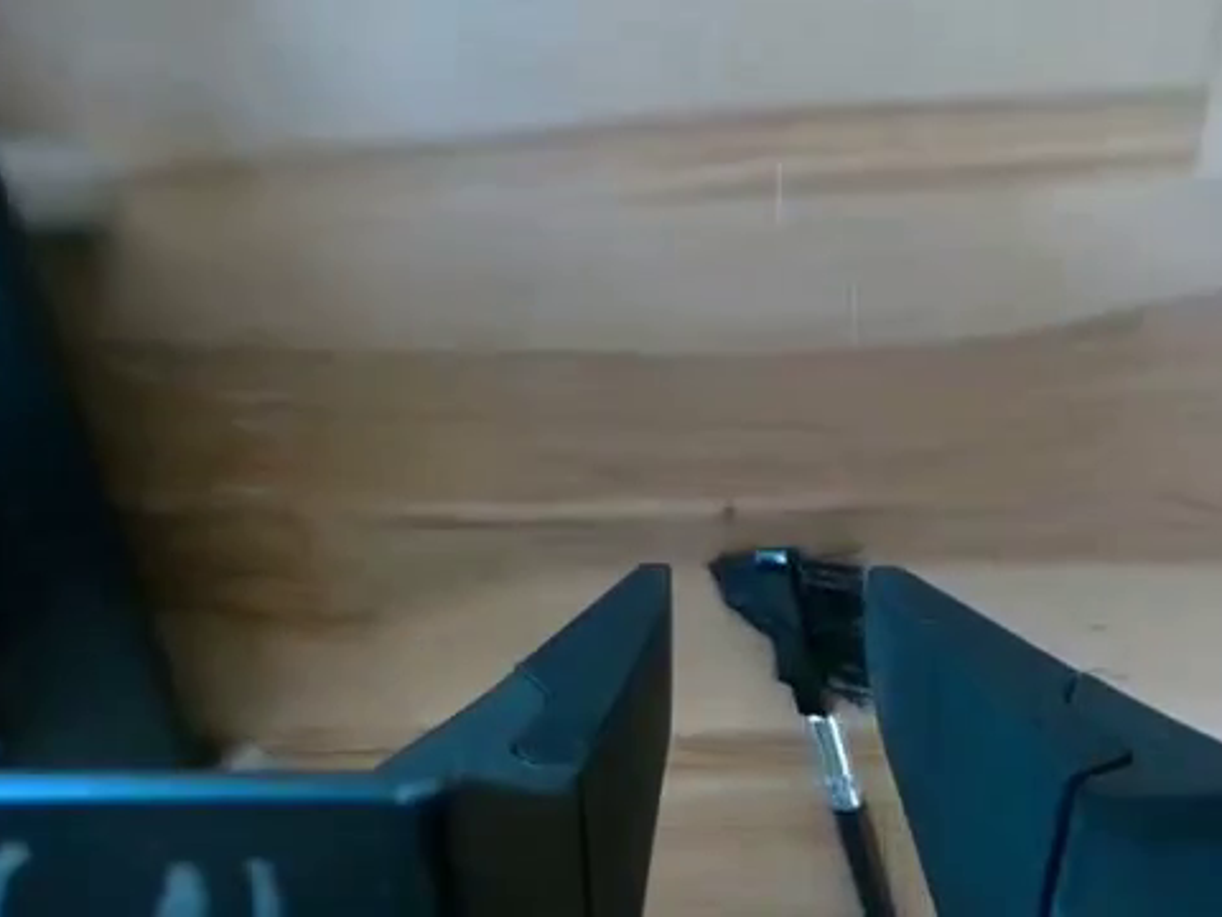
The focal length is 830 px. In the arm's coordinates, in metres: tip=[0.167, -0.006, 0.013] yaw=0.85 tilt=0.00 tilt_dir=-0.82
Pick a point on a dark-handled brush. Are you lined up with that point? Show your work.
Dark-handled brush: pixel (793, 594)
Spot straight below the gripper: (769, 531)
Gap right in the picture ~ 0.004 m
Gap up in the picture ~ -0.009 m
Picture right, in the arm's axes = (cos(yaw), sin(yaw)) = (cos(0.85), sin(0.85)) = (0.660, 0.751)
Picture up, in the arm's axes = (-sin(yaw), cos(yaw)) = (-0.751, 0.660)
Move = gap right * picture right + gap up * picture up = 0.004 * (0.660, 0.751) + (-0.009) * (-0.751, 0.660) = (0.009, -0.003) m
New position = tip + move = (0.167, -0.006) + (0.009, -0.003) = (0.176, -0.009) m
Length of the move = sqrt(0.009**2 + (-0.003)**2) = 0.009 m
Lined up (within 0.02 m)? 0.009 < 0.02, so yes
